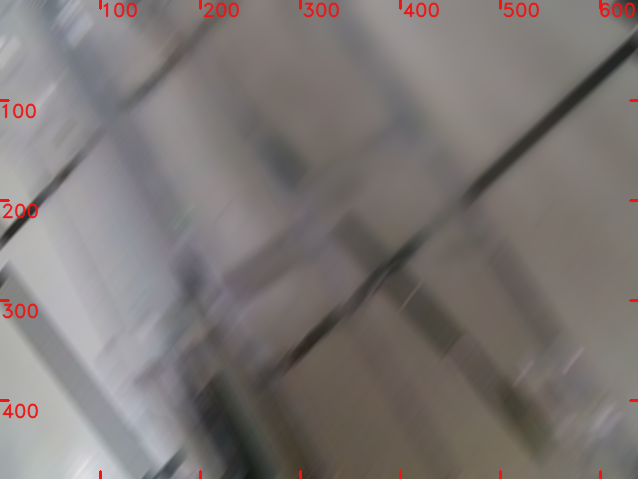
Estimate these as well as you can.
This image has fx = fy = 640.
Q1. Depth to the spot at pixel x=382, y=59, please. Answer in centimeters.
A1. 19.9 centimetres

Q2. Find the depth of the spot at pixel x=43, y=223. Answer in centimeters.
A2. 21.6 centimetres

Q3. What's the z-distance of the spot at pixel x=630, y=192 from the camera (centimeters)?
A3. 18.1 centimetres

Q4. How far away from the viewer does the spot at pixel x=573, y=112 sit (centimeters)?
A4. 18.6 centimetres

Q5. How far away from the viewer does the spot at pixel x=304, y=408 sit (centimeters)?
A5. 18.8 centimetres

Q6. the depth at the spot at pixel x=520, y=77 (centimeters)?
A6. 19.1 centimetres

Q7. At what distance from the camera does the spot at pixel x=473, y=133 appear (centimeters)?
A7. 19.1 centimetres

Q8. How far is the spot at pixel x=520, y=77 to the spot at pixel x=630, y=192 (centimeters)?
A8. 4.5 centimetres

